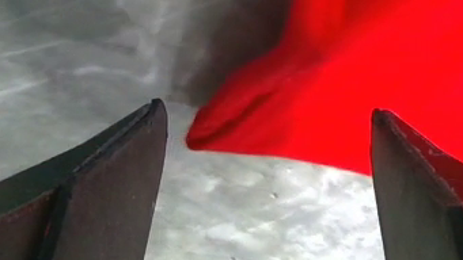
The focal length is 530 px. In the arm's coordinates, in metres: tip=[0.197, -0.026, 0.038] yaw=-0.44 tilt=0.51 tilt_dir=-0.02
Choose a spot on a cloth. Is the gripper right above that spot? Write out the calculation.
Cloth: at (424, 23)
Going straight down, the gripper lands at: (226, 53)
Error right in the image ≈ 0.071 m
Error up in the image ≈ -0.003 m
Image right, in the arm's axes = (cos(yaw), sin(yaw)) = (cos(-0.44), sin(-0.44)) = (0.905, -0.426)
Image up, in the arm's axes = (-sin(yaw), cos(yaw)) = (0.426, 0.905)
Move = error right × image right + error up × image up = 0.071 × (0.905, -0.426) + (-0.003) × (0.426, 0.905) = (0.063, -0.033) m
New position = tip + move = (0.197, -0.026) + (0.063, -0.033) = (0.260, -0.059) m
Distance to move = √(0.063² + (-0.033)²) = 0.071 m
Lined up (within 0.02 m)? 0.071 ≥ 0.02, so no
